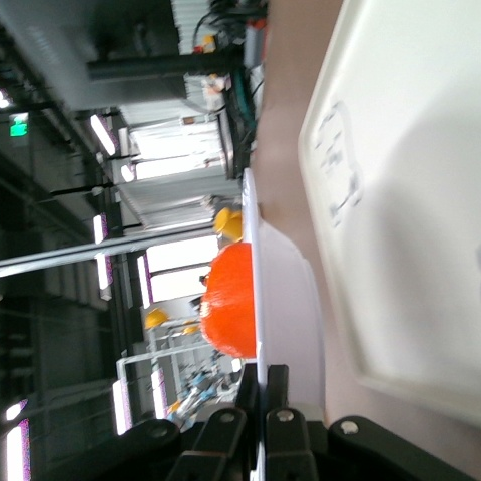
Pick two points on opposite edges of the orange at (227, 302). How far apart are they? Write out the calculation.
Real span ≈ 6.0 cm
Endpoints: (225, 247), (229, 355)
Apparent span = √((229 - 225)² + (355 - 247)²) = 108 px
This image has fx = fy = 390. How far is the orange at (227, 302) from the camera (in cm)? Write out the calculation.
Depth = focal length · real span / apparent span = 390 · 6.0 / 108 = 21.7 cm
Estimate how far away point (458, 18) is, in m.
0.173
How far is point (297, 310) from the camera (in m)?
0.178
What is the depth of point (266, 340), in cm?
15.6
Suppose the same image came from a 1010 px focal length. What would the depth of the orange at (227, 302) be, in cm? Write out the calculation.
Depth = focal length · real span / apparent span = 1010 · 6.0 / 108 = 56.1 cm
